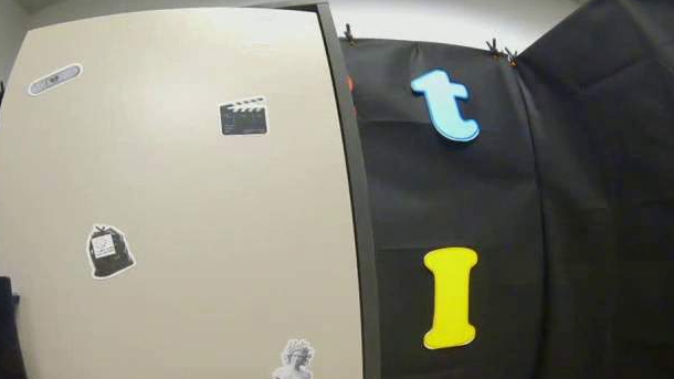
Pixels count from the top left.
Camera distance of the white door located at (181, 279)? 27.6 centimetres
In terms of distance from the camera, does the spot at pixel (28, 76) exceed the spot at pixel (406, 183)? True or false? false
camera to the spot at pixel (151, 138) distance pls 30.0 centimetres
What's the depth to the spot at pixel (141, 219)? 28.0 centimetres
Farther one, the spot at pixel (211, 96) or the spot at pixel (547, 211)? the spot at pixel (547, 211)
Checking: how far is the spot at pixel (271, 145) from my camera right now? 32.4 centimetres
